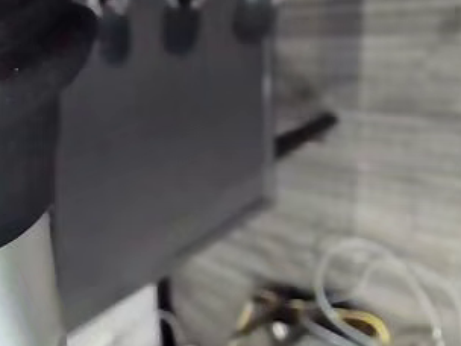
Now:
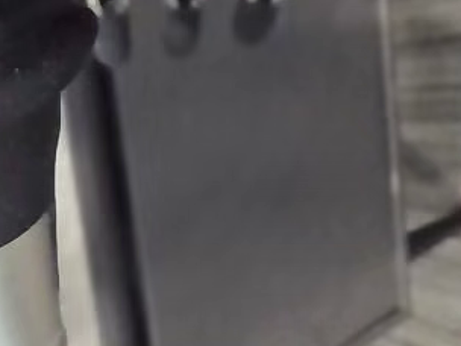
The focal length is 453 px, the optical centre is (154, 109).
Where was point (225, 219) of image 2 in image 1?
[97, 112]
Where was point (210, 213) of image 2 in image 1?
[81, 105]
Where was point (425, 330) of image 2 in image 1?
[289, 223]
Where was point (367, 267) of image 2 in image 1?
[236, 162]
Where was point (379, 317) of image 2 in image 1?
[245, 206]
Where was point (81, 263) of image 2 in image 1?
out of view
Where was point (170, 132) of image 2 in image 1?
hidden
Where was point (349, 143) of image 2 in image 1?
[223, 44]
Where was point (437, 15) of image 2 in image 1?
out of view
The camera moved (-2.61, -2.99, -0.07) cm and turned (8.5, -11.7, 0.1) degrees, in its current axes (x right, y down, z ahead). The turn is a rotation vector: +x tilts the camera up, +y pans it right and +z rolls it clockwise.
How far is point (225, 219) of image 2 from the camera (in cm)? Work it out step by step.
Same point in image 1: (97, 112)
Lens distortion: small
Corrected for the turn = (97, 112) rotated by (-8.5, 11.7, -0.1) degrees = (190, 180)
Shift in y = 180 - 219 = -39 px
Pixels from centre = 180 - 109 = 71 px
Depth = (focal length * move down - pixels from centre * move ahead) / shift = (453 * (-2.99) - 71 * (-0.07)) / (-39) = (-1354.47 - (-4.97)) / (-39) = -1349.5 / (-39) = 34.6 cm
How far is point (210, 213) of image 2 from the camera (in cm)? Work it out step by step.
Same point in image 1: (81, 105)
Lens distortion: small
Corrected for the turn = (81, 105) rotated by (-8.5, 11.7, -0.1) degrees = (174, 173)
Shift in y = 173 - 213 = -40 px
Pixels from centre = 173 - 109 = 64 px
Depth = (focal length * move down - pixels from centre * move ahead) / shift = (453 * (-2.99) - 64 * (-0.07)) / (-40) = (-1354.47 - (-4.48)) / (-40) = -1349.99 / (-40) = 33.7 cm
